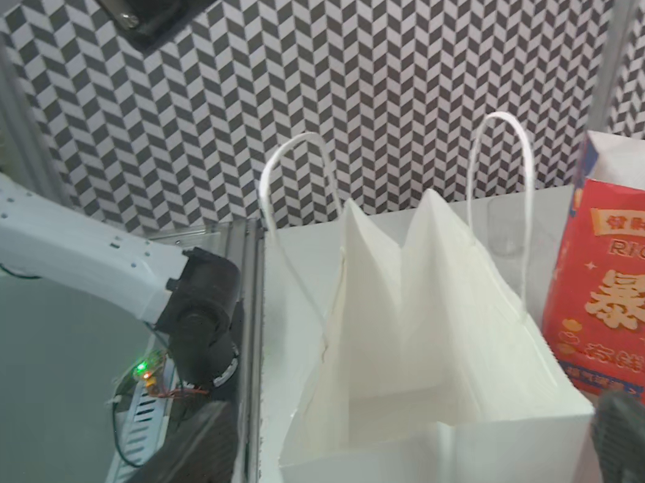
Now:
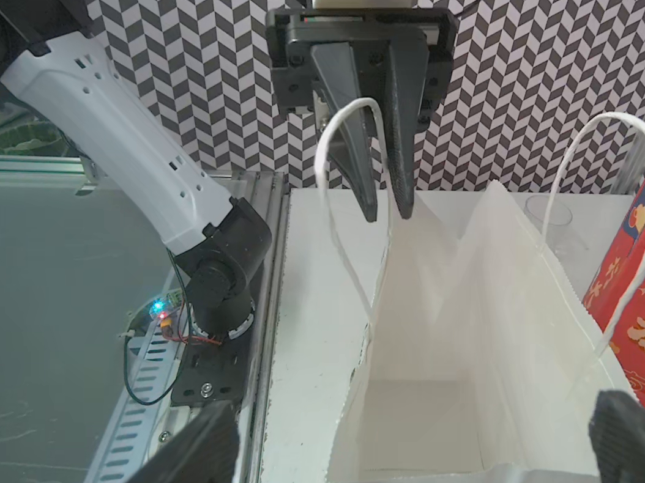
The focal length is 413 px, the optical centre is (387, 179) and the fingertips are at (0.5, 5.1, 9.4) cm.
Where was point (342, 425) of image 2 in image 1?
[298, 419]
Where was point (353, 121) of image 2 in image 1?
[296, 159]
